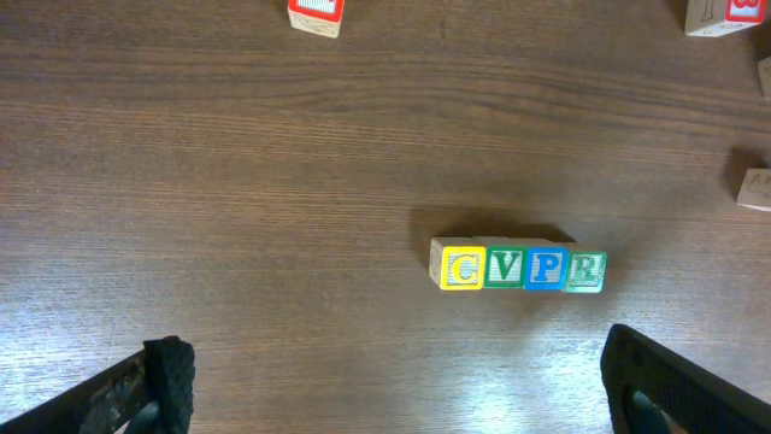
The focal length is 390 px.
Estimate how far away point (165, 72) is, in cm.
24.5
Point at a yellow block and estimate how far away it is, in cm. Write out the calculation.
Location: (464, 258)
Edges: (441, 268), (484, 268)
Apparent size = 484 - 441 = 43 px
True size ~ 3.0 cm
Depth = focal length * true size / apparent size = 390 * 3.0 / 43 = 27.2 cm
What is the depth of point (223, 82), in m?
0.251
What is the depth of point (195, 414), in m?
0.282
